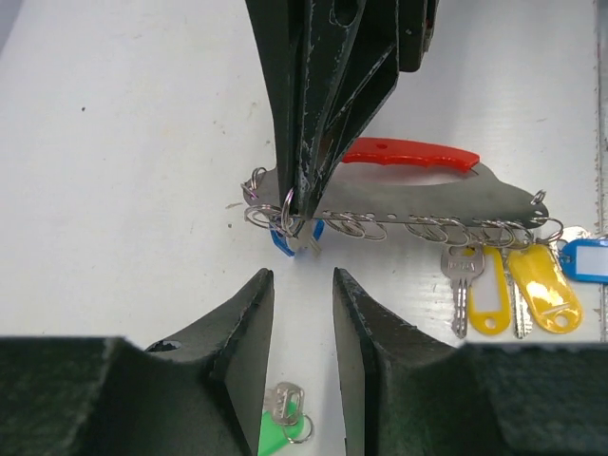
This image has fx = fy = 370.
Q: What's the horizontal offset of the blue tag at <583, 256> from the tool tip in this view?
A: Right 14.4 centimetres
Q: Am I, at my fingertips, closer than 30 centimetres to the yellow-capped key at <556, 309>? Return a boolean.
A: True
Q: How far off is the blue tag at <583, 256> from whoever took this picture?
A: 19.0 centimetres
